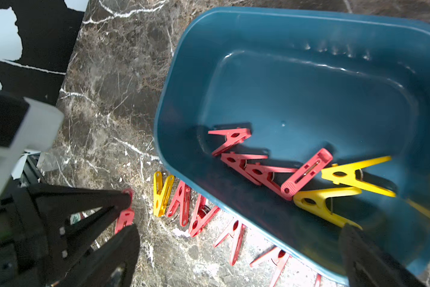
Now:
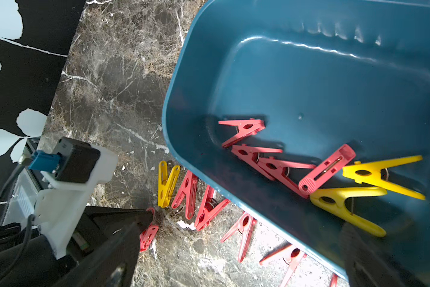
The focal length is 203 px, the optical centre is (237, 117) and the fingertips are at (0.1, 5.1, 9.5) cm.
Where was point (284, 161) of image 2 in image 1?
[269, 166]
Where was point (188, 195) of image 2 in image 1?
[182, 203]
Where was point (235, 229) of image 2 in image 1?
[226, 234]
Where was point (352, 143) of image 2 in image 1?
[328, 146]
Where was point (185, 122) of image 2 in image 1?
[176, 133]
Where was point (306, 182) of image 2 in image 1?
[288, 186]
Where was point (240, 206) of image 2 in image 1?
[228, 212]
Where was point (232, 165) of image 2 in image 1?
[222, 172]
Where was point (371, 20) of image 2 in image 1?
[336, 35]
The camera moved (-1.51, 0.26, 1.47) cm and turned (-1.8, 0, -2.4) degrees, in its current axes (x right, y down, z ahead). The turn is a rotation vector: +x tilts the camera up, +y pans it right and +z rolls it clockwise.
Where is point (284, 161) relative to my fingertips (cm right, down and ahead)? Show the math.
Same point in image 1: (269, 166)
Lens distortion: small
With the camera's turn undone = (269, 166) rotated by (1.8, 0, 2.4) degrees = (267, 161)
Disparity in x = 267 - 284 = -17 px
Pixels from centre = 267 - 237 = 30 px
Depth = (focal length · move right - pixels from centre · move ahead) / disparity = (203 · (-1.51) - 30 · 1.47) / (-17) = (-306.53 - 44.1) / (-17) = -350.63 / (-17) = 20.6 cm
Right of the camera ≈ 4.8 cm
Down from the camera ≈ 4.1 cm
Offset = (right, down, depth) - fingertips = (4.8, 4.1, 20.6) - (0.1, 5.1, 9.5) = (4.7, -1.0, 11.1) cm
Between the fingers? no
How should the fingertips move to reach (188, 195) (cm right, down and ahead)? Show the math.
Same point in image 1: (182, 203)
Lens distortion: small
With the camera's turn undone = (182, 203) rotated by (1.8, 0, 2.4) degrees = (179, 193)
Disparity in x = 179 - 188 = -9 px, too small to triangulate
Estimated depth ≈ 25.1 cm
Right of the camera ≈ -6.0 cm
Down from the camera ≈ 8.9 cm
Offset = (right, down, depth) - fingertips = (-6.0, 8.9, 25.1) - (0.1, 5.1, 9.5) = (-6.1, 3.8, 15.6) cm
Between the fingers? no
